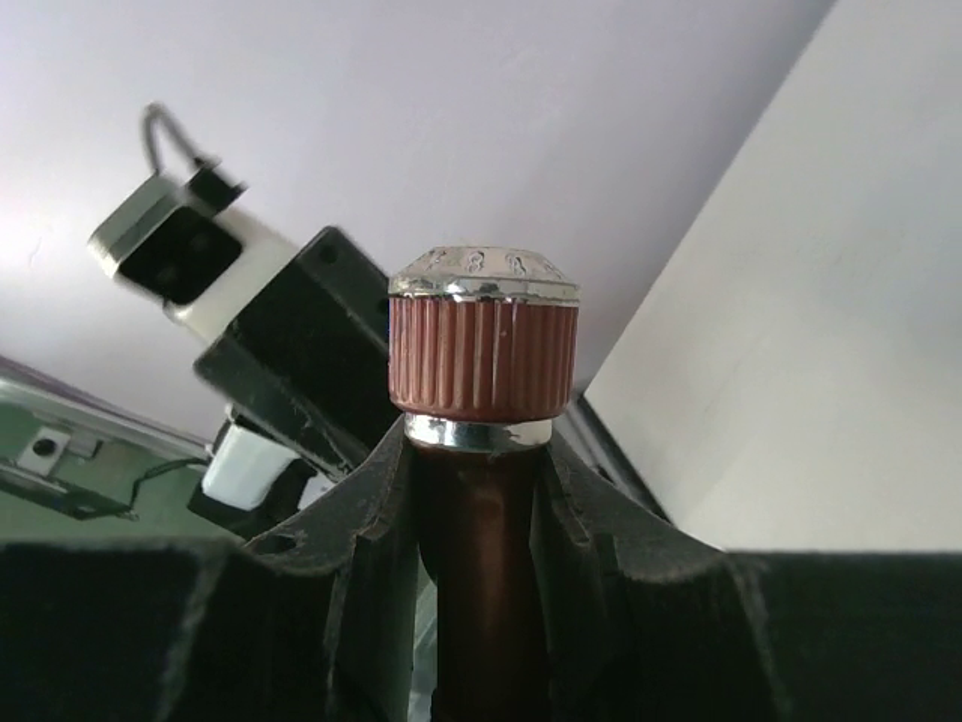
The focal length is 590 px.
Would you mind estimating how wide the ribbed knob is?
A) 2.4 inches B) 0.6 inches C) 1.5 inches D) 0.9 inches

C

